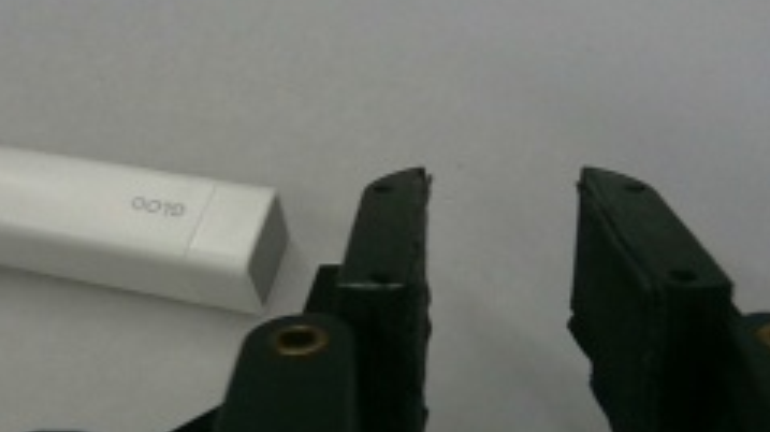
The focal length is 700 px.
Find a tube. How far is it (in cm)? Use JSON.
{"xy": [37, 217], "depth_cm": 13.1}
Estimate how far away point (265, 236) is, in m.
0.132
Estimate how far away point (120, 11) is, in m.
0.196
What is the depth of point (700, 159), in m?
0.160
